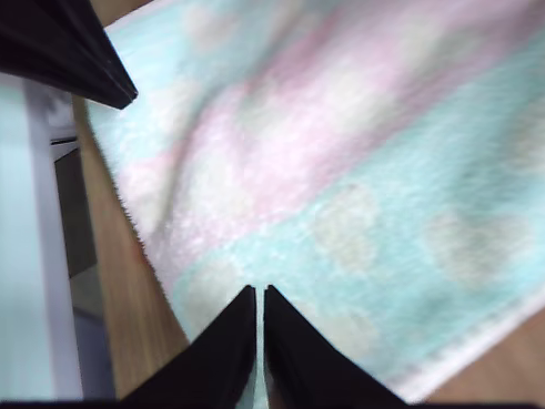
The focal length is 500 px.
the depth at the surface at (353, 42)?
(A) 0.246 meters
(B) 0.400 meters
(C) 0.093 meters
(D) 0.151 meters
A
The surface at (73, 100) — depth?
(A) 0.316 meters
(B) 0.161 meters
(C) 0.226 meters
A
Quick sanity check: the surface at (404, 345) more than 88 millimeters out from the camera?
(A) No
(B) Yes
B
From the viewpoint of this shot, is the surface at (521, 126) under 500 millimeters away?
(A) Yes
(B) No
A
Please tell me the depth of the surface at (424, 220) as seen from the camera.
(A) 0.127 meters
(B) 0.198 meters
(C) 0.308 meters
B
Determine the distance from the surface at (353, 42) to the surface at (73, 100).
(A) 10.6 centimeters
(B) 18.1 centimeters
B
